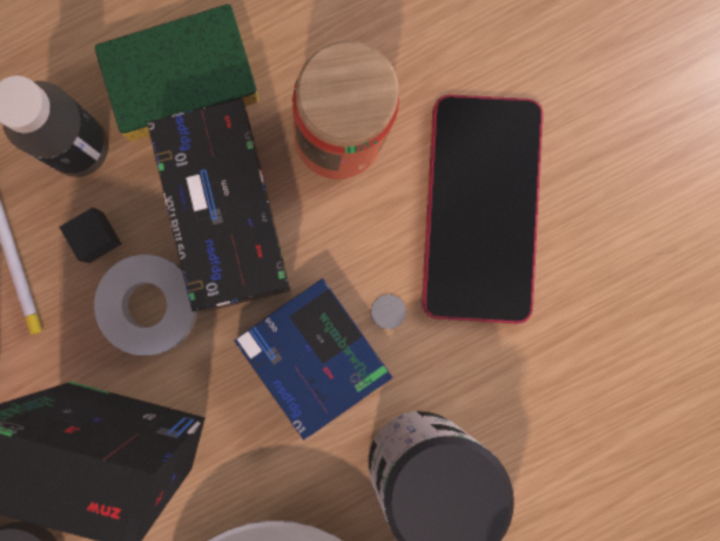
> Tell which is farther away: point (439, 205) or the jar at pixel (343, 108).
point (439, 205)
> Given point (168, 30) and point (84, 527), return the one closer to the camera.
point (84, 527)
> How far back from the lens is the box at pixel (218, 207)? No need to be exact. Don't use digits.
forty-five centimetres
